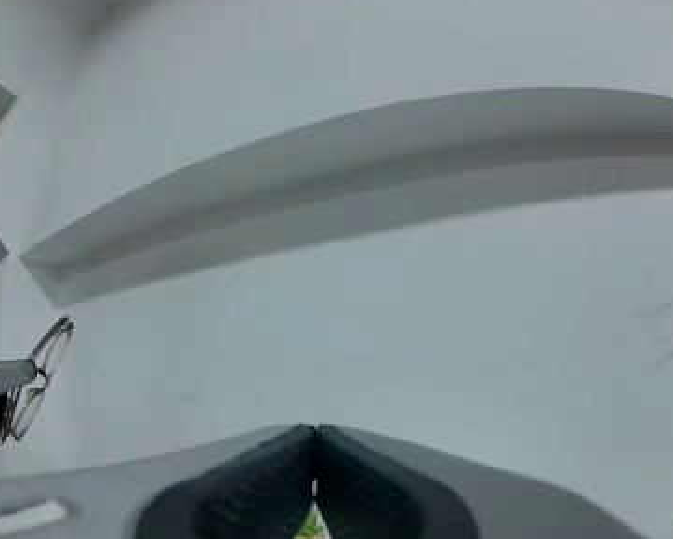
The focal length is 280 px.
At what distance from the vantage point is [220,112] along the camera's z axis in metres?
0.518

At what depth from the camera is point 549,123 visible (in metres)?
0.503

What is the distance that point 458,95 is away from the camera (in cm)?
43.2

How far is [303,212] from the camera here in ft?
1.991

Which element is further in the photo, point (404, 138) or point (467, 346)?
point (404, 138)

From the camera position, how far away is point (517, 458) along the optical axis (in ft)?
1.343

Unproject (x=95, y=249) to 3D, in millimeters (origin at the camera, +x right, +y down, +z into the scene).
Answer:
(-745, -72, 700)

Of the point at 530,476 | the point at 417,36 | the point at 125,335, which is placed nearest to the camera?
the point at 530,476

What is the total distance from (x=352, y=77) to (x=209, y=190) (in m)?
0.381

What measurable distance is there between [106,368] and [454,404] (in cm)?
86.2

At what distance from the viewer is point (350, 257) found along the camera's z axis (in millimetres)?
563

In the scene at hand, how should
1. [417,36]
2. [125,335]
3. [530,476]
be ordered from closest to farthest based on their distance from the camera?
[530,476] → [417,36] → [125,335]

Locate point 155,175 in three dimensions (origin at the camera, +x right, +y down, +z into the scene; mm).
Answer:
(-374, -201, 506)

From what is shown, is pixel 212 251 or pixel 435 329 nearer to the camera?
pixel 435 329

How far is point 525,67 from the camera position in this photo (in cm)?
42.5

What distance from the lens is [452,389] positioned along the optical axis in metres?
0.466

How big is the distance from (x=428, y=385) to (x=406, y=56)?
0.624 meters

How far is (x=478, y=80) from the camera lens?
1.410 feet

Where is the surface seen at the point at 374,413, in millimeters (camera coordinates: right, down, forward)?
(73, 265, 478)

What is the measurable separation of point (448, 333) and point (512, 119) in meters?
0.450

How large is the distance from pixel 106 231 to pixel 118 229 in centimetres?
3.6

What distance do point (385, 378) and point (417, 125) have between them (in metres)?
0.478

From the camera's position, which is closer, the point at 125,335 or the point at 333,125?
the point at 333,125
